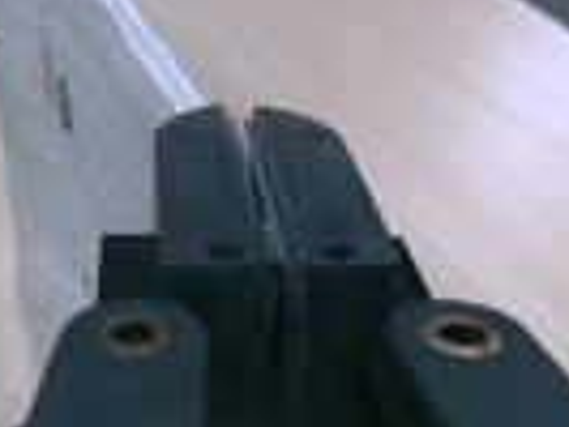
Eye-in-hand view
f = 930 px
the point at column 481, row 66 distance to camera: 63.1 cm.
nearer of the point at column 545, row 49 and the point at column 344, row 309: The point at column 344, row 309.
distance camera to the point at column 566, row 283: 50.1 cm.
